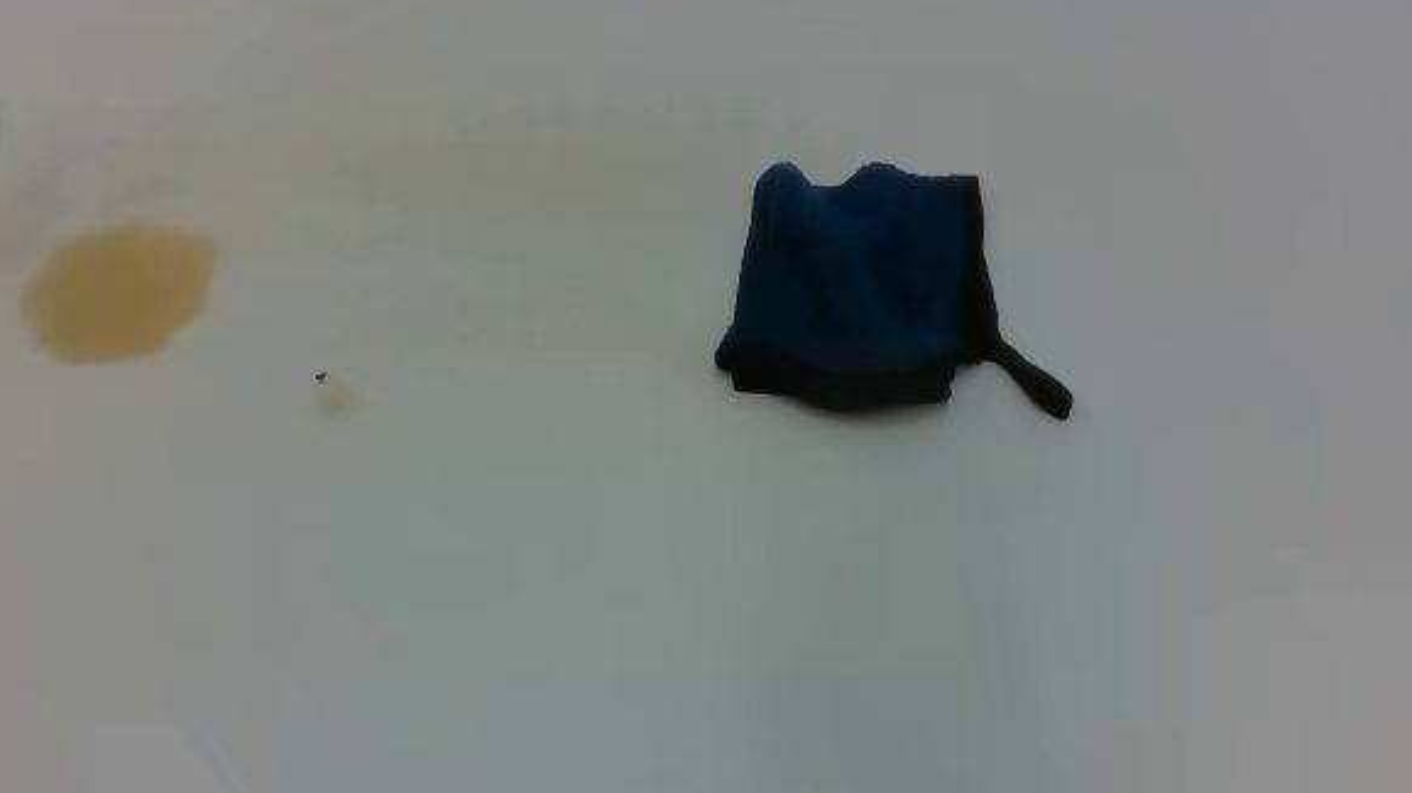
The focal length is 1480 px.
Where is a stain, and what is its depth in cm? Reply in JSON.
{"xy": [118, 290], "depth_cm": 62.7}
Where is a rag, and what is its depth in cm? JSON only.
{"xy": [860, 287], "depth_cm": 59.7}
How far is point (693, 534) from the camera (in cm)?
55.2
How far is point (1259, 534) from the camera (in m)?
0.546
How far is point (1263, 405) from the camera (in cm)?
57.9
